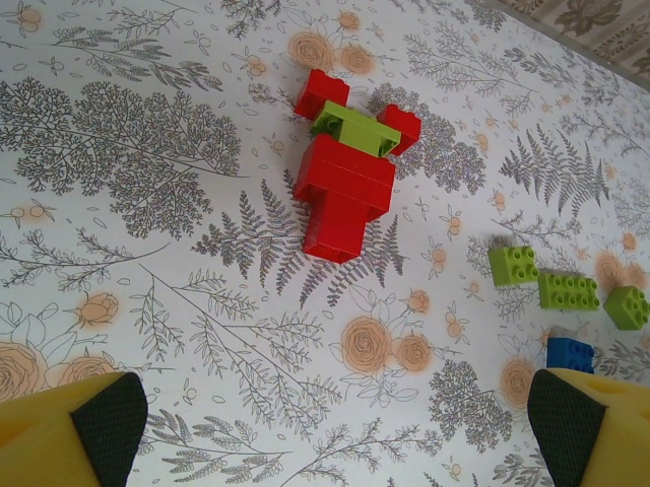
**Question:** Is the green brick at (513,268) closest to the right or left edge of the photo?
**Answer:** right

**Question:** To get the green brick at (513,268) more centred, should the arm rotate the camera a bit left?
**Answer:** no

